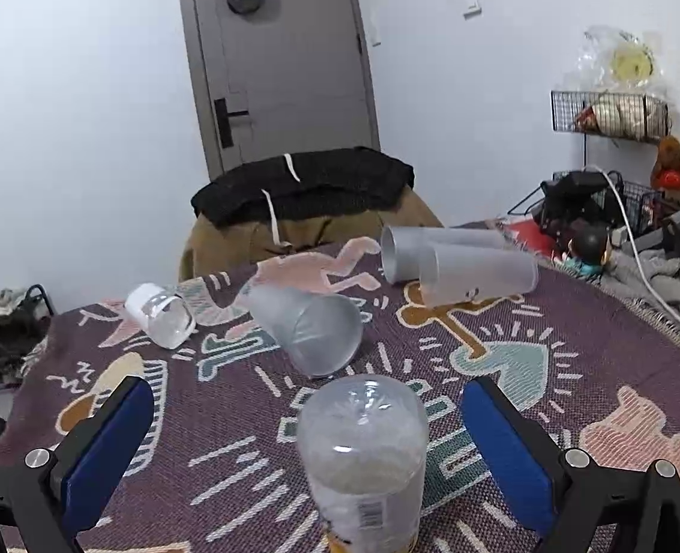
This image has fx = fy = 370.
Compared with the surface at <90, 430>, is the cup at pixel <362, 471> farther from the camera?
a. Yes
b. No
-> a
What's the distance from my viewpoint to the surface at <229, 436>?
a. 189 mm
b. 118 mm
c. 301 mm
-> c
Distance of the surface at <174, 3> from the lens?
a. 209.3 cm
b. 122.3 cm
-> b
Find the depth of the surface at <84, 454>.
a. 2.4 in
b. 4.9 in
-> a
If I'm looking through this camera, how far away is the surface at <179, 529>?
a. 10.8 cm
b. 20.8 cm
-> b
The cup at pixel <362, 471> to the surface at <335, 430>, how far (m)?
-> 0.021 m
